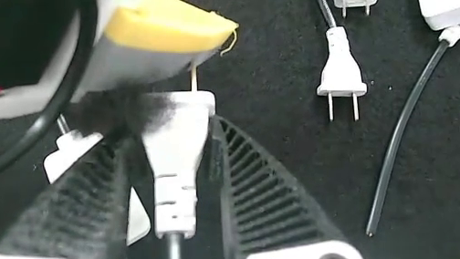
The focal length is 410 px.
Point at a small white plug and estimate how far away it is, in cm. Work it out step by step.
Location: (174, 143)
Edge pixels: (162, 237), (182, 92)
Size in the image = sqrt((182 - 162)^2 + (237 - 92)^2) = 146 px
Physical size ≈ 4.0 cm
Distance = focal length * physical size / size in the image = 410 * 4.0 / 146 = 11.2 cm
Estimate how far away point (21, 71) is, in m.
0.08
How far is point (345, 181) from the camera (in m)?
0.21
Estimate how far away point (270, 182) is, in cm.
9.9
